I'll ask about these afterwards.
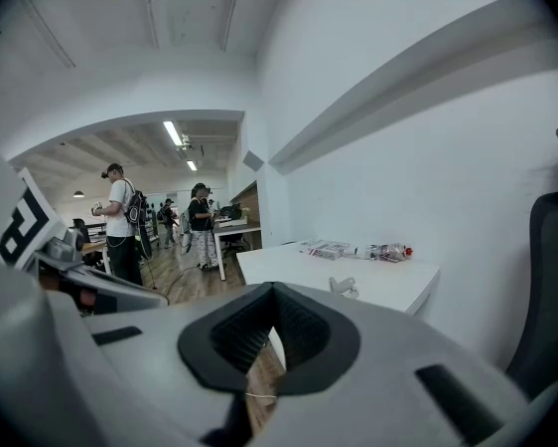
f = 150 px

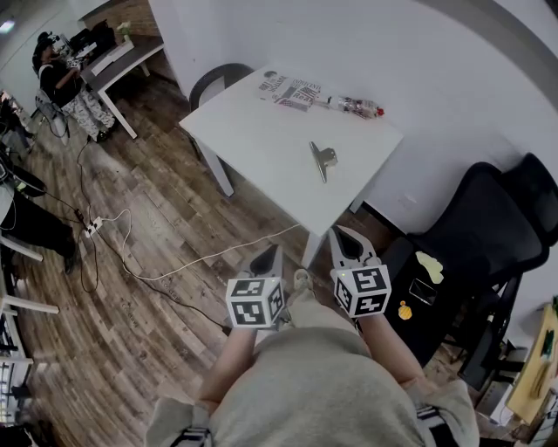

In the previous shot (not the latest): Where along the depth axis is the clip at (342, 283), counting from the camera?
0.44 m
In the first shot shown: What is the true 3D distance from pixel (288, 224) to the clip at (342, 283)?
1.14 m
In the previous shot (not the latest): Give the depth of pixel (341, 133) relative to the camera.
0.74 m
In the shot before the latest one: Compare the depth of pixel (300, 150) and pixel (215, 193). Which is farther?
pixel (215, 193)
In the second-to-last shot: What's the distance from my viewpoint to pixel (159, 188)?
4.16 m
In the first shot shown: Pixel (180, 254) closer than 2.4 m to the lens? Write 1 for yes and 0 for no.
0
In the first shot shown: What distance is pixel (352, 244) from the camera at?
0.76 m
